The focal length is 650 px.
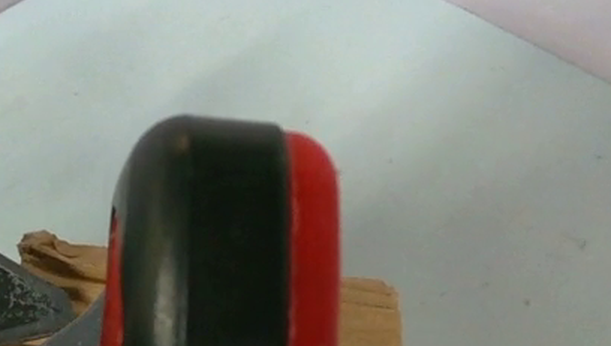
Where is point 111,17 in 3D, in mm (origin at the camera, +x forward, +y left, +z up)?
(616, 190, 153)

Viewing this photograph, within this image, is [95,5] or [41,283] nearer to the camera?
[41,283]

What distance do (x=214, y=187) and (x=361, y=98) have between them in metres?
0.52

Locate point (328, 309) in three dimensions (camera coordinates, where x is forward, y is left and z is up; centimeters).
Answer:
(6.9, -0.2, -1.4)

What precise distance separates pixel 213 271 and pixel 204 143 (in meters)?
0.01

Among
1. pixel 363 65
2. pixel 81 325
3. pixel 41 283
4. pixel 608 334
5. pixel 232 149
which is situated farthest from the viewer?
pixel 363 65

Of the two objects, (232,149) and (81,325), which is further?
(81,325)

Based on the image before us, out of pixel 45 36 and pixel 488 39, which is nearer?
pixel 45 36

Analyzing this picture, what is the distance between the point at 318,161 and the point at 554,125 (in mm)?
556

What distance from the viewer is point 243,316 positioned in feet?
0.21

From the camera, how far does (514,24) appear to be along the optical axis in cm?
66.3

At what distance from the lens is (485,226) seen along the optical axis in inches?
20.17

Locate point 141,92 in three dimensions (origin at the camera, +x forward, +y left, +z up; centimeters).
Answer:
(55.7, 14.5, 7.1)

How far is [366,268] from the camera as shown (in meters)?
0.47

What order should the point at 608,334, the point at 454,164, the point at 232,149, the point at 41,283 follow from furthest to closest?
1. the point at 454,164
2. the point at 608,334
3. the point at 41,283
4. the point at 232,149

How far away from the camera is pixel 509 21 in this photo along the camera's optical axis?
664 mm

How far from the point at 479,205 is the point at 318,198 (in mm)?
471

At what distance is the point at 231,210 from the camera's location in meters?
0.07

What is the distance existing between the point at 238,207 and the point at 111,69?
1.770 feet

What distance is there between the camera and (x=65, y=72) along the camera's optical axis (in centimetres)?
56.2

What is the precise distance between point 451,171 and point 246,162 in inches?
19.18

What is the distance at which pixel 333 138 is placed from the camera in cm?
54.9

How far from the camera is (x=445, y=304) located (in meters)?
0.47
